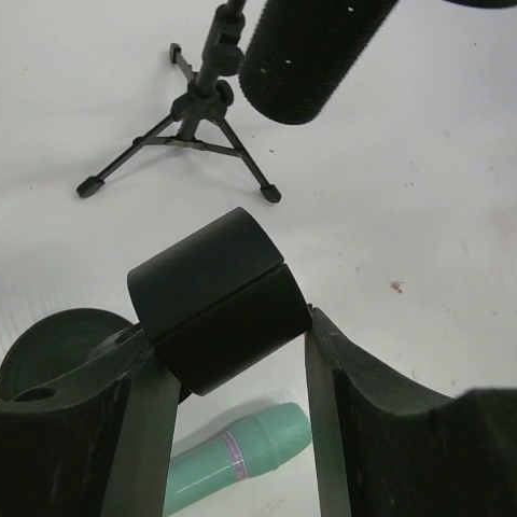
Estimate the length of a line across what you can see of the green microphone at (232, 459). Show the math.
True span ≈ 3.6 cm
Opposite edges: (221, 433), (241, 479)
Apparent span = √((241 - 221)² + (479 - 433)²) = 50 px
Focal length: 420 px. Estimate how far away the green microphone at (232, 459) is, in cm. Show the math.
Depth = focal length × true span / apparent span = 420 × 3.6 / 50 = 30.2 cm
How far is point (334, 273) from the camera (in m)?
0.423
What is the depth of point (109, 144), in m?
0.372
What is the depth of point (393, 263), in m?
0.453
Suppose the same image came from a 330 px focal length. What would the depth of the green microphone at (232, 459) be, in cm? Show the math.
Depth = focal length × true span / apparent span = 330 × 3.6 / 50 = 23.8 cm
